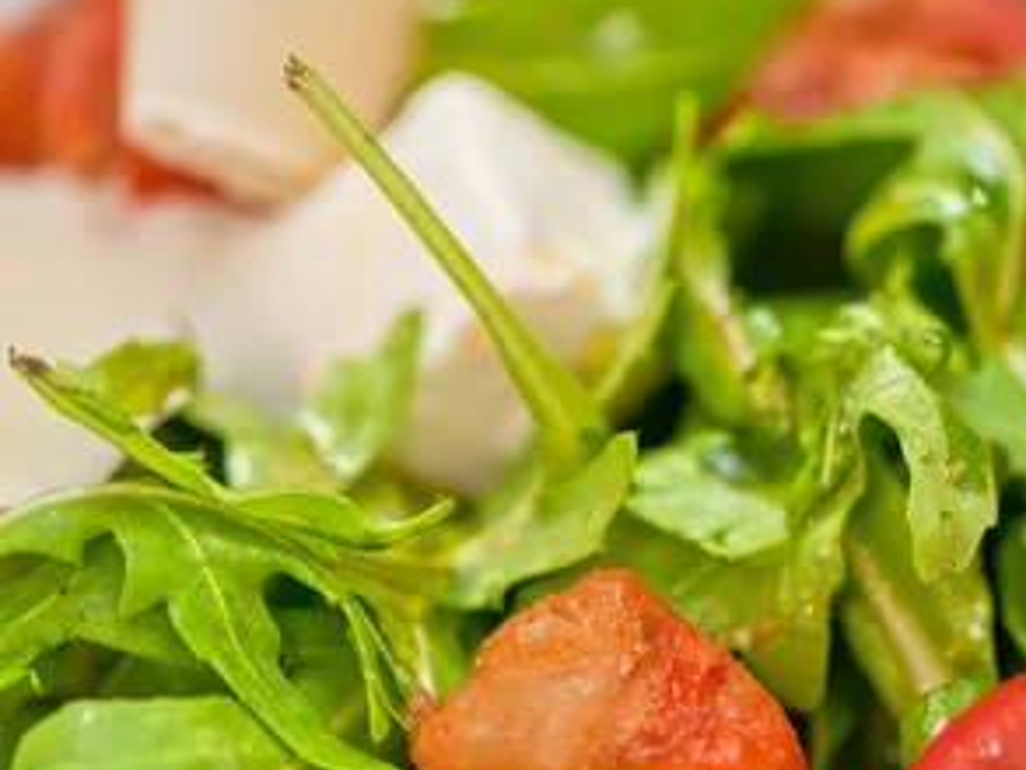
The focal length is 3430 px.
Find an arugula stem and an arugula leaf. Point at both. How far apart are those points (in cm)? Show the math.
Arugula stem: pixel (505, 330), depth ≈ 22.1 cm
Arugula leaf: pixel (1017, 341), depth ≈ 24.2 cm
Offset in the image plane ≈ 3.5 cm
Depth offset = 24.2 - 22.1 = 2.1 cm
Distance = sqrt(offset in the image plane^2 + depth offset^2) = sqrt(3.5^2 + 2.1^2) = 4.1 cm
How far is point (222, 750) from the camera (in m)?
0.202
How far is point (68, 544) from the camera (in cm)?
21.0
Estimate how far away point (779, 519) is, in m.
0.219
